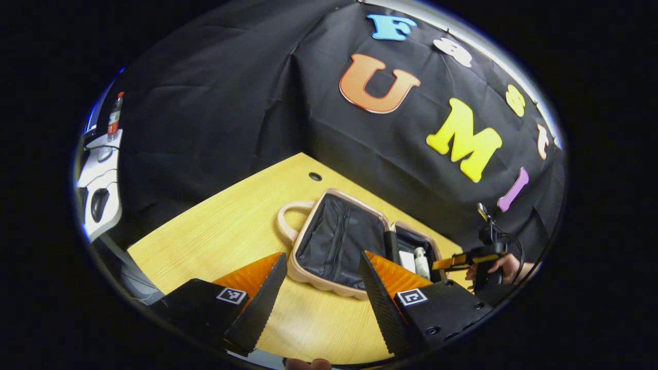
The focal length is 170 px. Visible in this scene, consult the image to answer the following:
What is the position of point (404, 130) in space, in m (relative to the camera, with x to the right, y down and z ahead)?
(0.302, -0.258, 0.567)

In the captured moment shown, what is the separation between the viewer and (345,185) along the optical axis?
68.7 cm

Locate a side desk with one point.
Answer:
[100, 200]

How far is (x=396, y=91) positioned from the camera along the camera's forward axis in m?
0.50

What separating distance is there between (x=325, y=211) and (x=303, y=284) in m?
0.21

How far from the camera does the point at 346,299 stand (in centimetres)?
26.5

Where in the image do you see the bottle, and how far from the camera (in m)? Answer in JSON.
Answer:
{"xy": [421, 260], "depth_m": 0.442}

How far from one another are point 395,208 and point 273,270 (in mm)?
722

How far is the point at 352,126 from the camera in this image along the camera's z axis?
625 millimetres

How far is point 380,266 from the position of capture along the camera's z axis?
0.11 m

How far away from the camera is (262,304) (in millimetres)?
70

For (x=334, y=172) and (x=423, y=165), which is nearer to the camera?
(x=423, y=165)

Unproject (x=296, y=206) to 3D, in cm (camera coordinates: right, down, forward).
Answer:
(-7.8, 5.2, 39.2)

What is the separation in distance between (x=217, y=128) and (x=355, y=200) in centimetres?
72.7

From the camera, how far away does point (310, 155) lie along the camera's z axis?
751mm

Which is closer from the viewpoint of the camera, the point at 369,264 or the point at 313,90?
the point at 369,264

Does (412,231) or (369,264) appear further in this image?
(412,231)

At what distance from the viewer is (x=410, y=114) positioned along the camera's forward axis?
0.53m

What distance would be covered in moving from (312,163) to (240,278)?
2.160 ft
